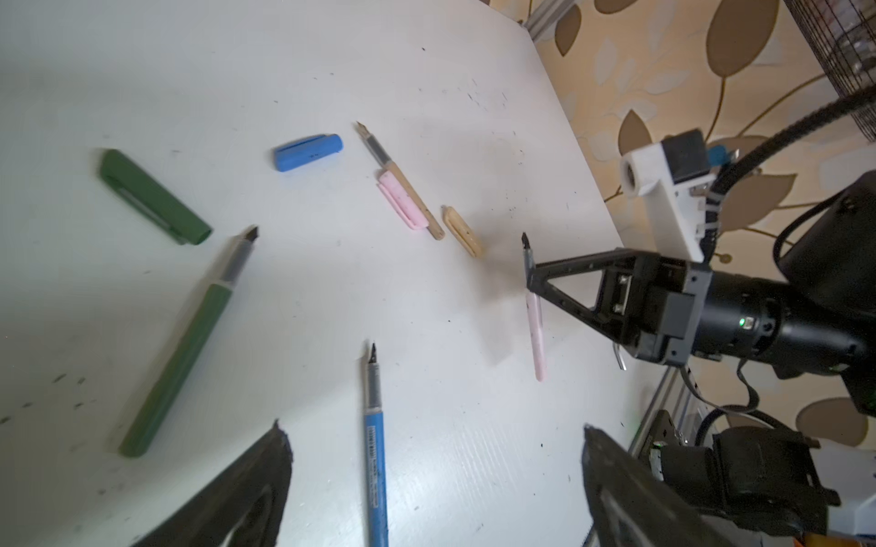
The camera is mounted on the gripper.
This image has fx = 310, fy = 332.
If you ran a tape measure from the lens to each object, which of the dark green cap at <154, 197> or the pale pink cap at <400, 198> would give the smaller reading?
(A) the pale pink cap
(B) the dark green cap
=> B
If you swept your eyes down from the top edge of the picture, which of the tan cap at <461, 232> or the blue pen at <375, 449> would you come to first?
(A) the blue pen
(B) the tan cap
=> B
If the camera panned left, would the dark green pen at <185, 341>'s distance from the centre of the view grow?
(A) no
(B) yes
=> A
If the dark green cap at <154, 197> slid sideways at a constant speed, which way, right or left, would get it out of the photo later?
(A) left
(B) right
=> B
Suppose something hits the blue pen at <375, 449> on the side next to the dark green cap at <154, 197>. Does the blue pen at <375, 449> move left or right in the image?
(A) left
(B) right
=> B
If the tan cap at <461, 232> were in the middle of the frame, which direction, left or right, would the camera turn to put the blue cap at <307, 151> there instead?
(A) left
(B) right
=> A
